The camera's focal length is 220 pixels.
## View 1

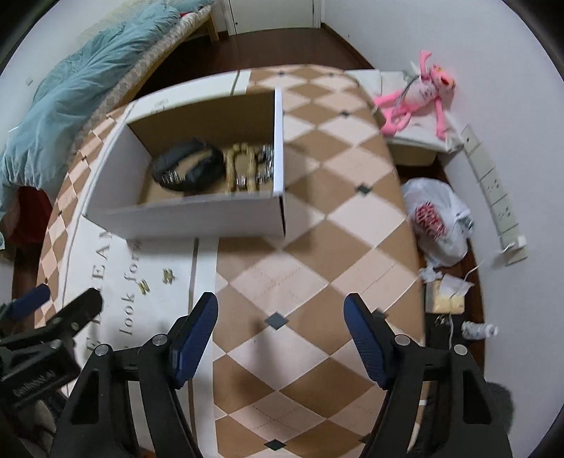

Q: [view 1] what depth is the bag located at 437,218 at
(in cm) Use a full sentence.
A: Relative to the camera, the bag located at 437,218 sits at a depth of 45.2 centimetres.
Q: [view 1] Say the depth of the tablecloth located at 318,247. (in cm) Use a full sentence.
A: The tablecloth located at 318,247 lies at roughly 18.3 centimetres from the camera.
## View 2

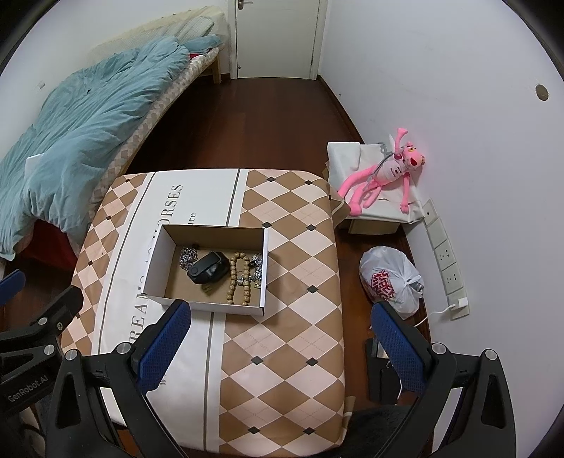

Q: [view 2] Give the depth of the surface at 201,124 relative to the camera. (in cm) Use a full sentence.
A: The z-distance from the camera to the surface at 201,124 is 134.9 centimetres.
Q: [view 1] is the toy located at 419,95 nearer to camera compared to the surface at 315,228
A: no
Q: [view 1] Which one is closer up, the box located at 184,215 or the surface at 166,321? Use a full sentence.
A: Comparing the box located at 184,215 with the surface at 166,321, the nearer to the camera is the box located at 184,215.
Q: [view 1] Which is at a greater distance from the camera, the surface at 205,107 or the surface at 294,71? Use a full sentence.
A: When the surface at 205,107 and the surface at 294,71 are compared by camera distance, the farther is the surface at 294,71.
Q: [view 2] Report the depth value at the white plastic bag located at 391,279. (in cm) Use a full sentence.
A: The white plastic bag located at 391,279 sits 63.8 centimetres from the camera.
